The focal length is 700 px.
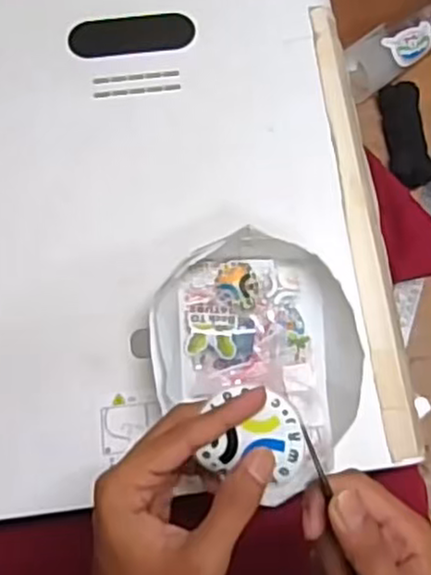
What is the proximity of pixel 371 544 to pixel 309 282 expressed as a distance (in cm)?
26.4

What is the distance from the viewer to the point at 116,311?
1.954 feet

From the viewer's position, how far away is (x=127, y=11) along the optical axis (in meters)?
0.678

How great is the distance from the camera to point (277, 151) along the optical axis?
633mm

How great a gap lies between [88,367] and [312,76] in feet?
1.106

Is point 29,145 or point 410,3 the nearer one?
point 29,145

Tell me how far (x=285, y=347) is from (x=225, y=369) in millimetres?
52

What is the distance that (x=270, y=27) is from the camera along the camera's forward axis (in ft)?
2.185

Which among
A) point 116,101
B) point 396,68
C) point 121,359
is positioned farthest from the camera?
point 396,68

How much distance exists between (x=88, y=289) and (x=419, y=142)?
17.11 inches

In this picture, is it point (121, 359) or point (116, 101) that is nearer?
point (121, 359)

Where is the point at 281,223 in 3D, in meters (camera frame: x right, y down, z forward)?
(0.059, -0.057, 0.619)

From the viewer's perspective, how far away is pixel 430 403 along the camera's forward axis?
749mm

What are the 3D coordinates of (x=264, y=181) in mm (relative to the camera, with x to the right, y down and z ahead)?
(44, -96, 628)

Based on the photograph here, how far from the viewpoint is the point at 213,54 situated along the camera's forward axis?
0.660 meters

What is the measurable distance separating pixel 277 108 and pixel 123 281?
214mm

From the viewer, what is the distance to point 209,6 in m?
0.676

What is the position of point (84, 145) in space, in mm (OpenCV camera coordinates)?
(-121, -131, 639)

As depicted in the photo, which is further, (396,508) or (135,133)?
(135,133)

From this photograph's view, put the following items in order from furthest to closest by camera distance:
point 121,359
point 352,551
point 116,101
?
point 116,101 > point 121,359 > point 352,551

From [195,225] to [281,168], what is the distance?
95 mm

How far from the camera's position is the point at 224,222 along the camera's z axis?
61.8 cm

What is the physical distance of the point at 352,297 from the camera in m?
0.599
